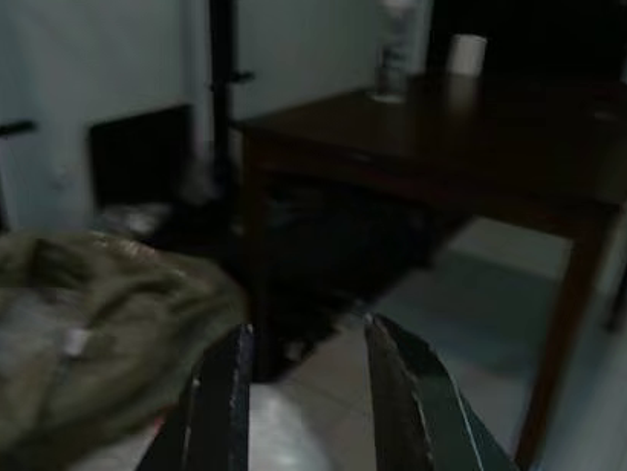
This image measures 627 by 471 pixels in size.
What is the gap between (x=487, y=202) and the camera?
3.016ft

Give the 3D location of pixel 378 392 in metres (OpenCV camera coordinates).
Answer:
(0.010, 0.025, 0.101)

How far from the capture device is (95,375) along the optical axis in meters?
0.903

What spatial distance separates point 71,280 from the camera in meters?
1.090

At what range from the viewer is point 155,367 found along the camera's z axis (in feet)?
3.195

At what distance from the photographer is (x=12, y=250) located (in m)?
1.041

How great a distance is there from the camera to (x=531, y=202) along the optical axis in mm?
892

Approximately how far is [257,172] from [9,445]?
59.7cm

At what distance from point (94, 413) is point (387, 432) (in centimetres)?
91.3

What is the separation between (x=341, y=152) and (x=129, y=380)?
491 mm

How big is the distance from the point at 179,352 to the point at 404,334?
38.05 inches

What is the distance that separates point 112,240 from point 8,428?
1.447 feet

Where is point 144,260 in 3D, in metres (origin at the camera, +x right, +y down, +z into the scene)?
(-0.315, 0.047, 1.130)

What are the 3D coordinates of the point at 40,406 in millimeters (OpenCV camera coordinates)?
(-393, 246, 850)

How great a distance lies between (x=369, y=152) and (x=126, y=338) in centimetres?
48.1

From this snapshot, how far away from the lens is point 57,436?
884 mm

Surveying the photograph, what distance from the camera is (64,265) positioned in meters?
1.081

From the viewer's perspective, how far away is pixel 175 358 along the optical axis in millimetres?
1013
